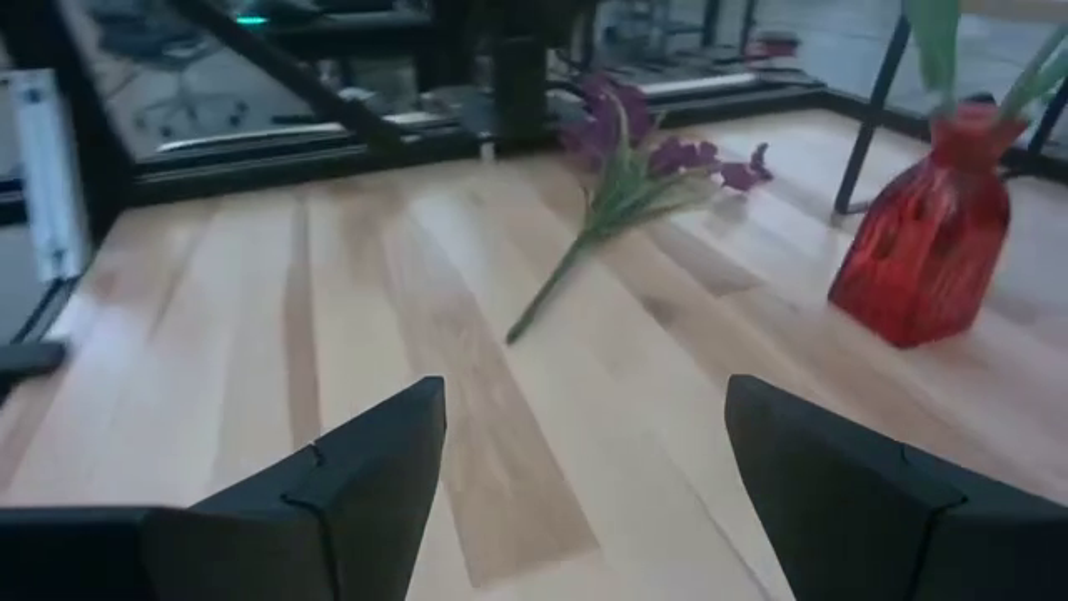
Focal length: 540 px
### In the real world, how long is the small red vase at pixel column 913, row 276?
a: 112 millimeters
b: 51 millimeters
a

